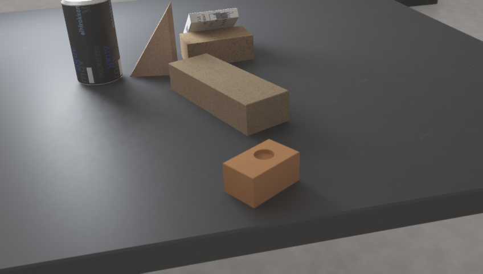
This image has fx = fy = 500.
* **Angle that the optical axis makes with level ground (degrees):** 28°
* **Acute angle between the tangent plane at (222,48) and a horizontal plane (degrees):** 90°
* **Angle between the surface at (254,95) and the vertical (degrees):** 90°
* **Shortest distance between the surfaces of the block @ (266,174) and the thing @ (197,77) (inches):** 3 in
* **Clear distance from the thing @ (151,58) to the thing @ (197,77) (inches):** 2 in
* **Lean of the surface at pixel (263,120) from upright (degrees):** 0°
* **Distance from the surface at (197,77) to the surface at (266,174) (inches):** 9 in
